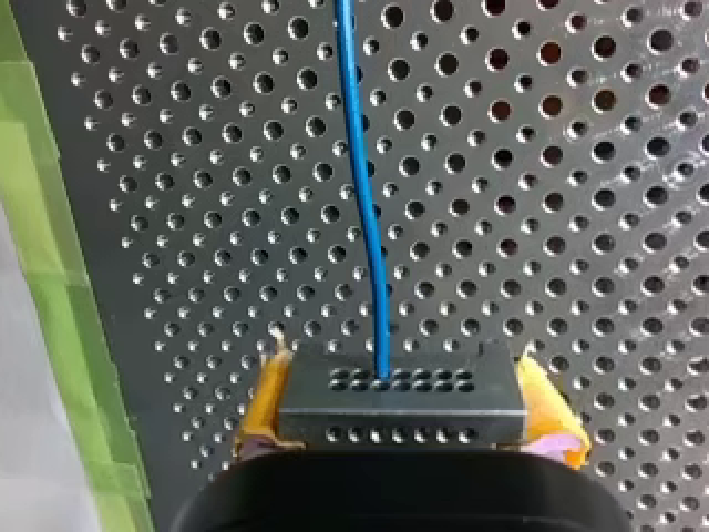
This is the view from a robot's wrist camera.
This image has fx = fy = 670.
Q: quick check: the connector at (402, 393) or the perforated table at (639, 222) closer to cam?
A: That's the connector.
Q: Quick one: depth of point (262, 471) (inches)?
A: Approximately 3 in.
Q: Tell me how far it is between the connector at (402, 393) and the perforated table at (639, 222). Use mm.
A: approx 204 mm
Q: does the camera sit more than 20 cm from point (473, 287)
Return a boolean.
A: true
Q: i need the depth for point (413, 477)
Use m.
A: I'd estimate 0.08 m.
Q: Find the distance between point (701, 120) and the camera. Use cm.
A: 25 cm, roughly.
